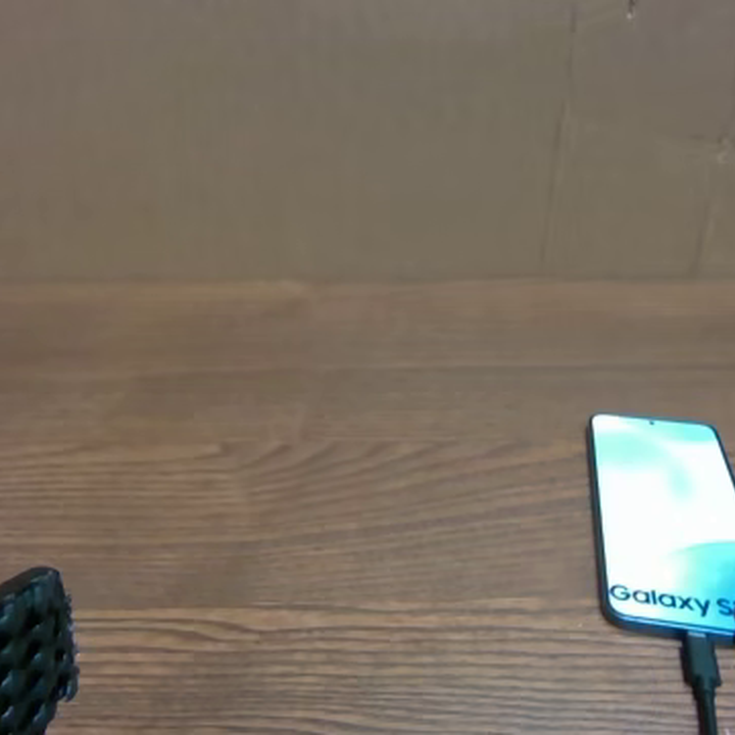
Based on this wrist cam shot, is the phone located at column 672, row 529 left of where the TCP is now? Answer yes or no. No.
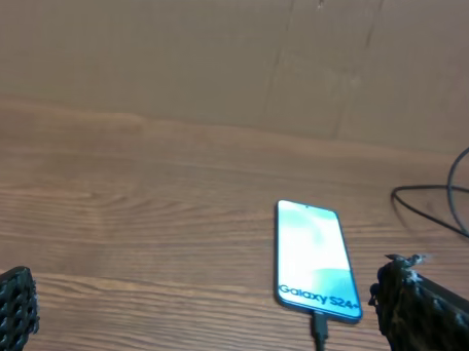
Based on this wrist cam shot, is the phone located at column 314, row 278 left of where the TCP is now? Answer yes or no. No.
